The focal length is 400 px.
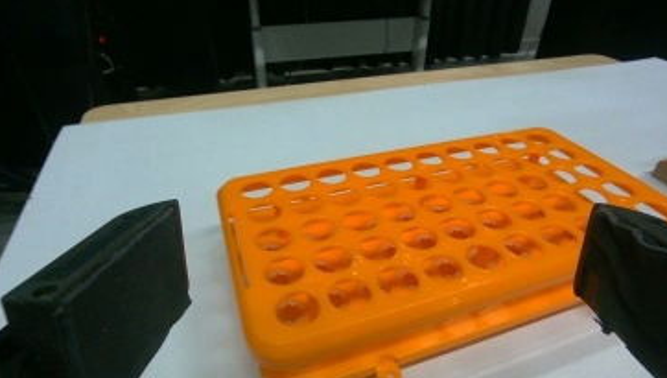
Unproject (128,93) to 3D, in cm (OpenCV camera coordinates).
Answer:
(-91.1, -42.4, 180.4)

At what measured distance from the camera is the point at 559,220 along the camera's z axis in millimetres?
208

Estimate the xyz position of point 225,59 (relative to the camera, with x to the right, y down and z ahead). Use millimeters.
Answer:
(-560, -671, 2117)

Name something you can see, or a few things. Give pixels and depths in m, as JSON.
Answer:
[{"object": "orange rack", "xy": [432, 248], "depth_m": 0.200}]

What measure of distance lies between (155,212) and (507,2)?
271.9cm

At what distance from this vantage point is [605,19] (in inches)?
48.78

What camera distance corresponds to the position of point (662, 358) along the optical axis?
65 mm

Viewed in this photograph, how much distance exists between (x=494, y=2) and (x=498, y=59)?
33.9cm

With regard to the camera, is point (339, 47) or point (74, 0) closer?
point (74, 0)

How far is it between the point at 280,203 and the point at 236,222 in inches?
1.06

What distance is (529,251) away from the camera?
0.639 feet

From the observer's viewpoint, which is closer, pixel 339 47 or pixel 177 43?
pixel 177 43

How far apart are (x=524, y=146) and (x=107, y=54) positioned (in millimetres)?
1878

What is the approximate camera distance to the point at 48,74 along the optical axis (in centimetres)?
119.8

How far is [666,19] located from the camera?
1.06 meters

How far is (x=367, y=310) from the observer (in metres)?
0.16

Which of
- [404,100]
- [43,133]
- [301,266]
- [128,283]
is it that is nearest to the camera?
[128,283]

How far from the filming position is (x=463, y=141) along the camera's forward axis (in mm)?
281
